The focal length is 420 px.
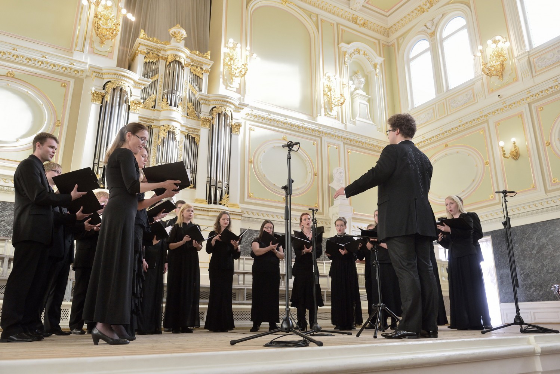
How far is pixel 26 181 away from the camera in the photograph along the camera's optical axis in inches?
114

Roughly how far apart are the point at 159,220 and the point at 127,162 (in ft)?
7.60

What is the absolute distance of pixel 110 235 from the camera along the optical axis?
8.18 feet

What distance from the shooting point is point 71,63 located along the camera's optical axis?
25.9 feet

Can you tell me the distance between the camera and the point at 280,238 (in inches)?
173

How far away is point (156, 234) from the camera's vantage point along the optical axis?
3701 millimetres

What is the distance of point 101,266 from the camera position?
246 cm

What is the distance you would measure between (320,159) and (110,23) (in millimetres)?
5403

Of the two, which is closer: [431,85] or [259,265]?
[259,265]

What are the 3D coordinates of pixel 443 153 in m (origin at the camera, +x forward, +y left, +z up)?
(10.39, -4.03, 0.82)

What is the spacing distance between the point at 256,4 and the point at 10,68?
584cm

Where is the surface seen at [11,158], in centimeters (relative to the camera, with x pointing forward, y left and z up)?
(706, 450, 49)

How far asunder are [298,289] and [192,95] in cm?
572

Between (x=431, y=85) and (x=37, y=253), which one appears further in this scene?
(x=431, y=85)

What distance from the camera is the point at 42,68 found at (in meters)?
7.71

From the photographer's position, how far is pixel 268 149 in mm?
9742

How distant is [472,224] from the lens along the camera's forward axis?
13.6 ft

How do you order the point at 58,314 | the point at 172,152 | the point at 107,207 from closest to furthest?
the point at 107,207 → the point at 58,314 → the point at 172,152

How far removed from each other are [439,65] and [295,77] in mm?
3740

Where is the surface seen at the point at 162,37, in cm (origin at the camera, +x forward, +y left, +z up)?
(981, 273, 348)

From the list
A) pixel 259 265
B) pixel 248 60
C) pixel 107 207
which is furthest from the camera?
pixel 248 60

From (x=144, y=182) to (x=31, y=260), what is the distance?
0.95 m

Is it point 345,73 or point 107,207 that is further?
point 345,73
